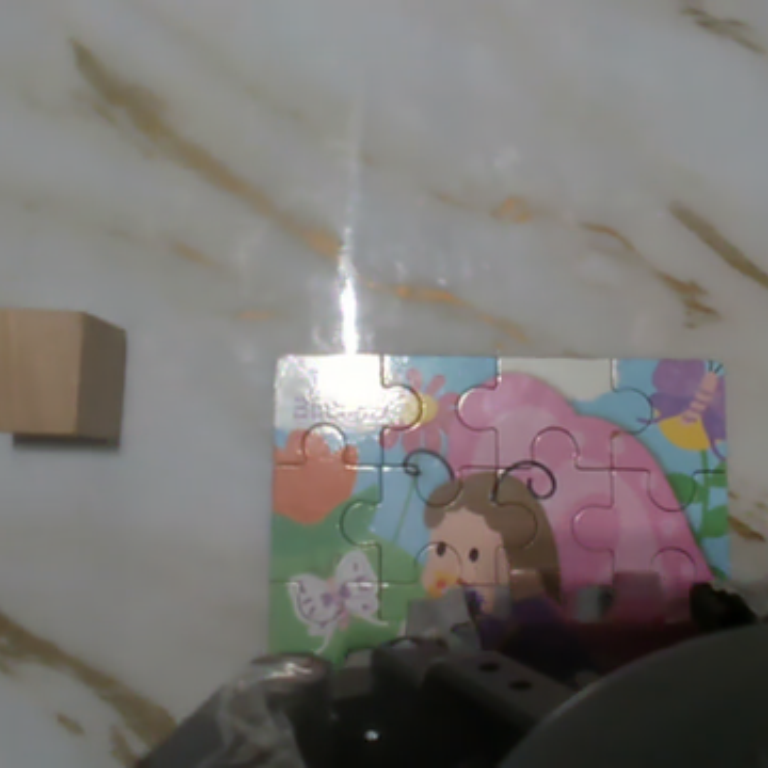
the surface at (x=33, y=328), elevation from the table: 1.1 in.
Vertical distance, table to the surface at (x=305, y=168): 0.0 in.
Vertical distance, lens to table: 10.2 in.
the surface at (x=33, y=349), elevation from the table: 1.1 in.
